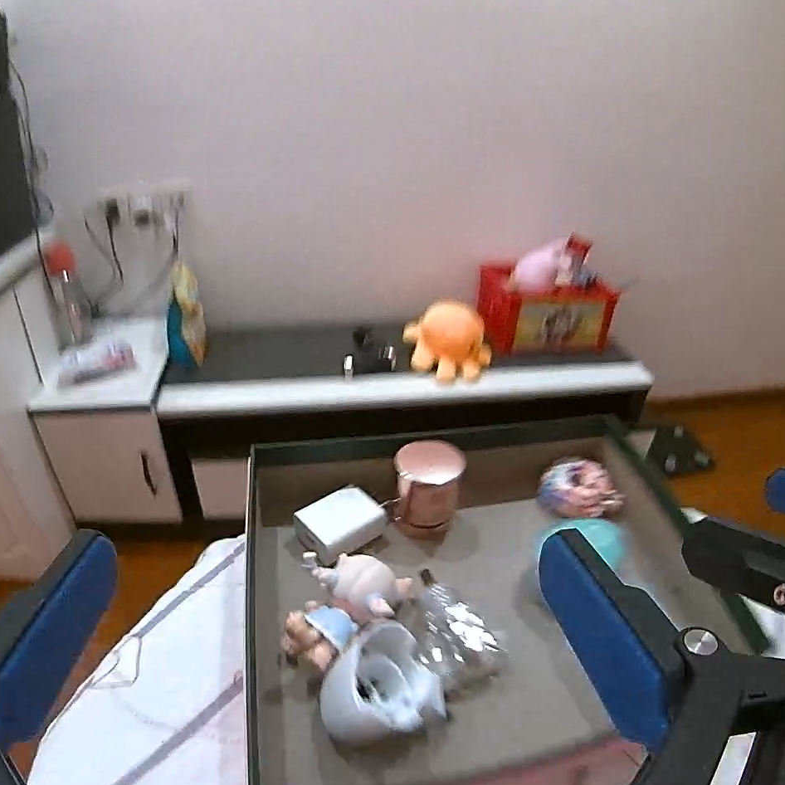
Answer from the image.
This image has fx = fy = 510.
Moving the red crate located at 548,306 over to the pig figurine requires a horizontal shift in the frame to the left.
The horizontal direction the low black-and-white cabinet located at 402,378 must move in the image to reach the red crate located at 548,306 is right.
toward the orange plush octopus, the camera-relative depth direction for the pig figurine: farther
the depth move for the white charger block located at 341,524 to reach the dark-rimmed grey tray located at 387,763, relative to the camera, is closer
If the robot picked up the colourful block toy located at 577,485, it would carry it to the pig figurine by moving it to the left in the frame.
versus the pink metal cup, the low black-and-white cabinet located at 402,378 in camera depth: farther
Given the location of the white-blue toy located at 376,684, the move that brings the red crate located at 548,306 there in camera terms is 51cm to the left, 33cm down and 93cm back.
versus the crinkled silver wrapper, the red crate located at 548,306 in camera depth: farther
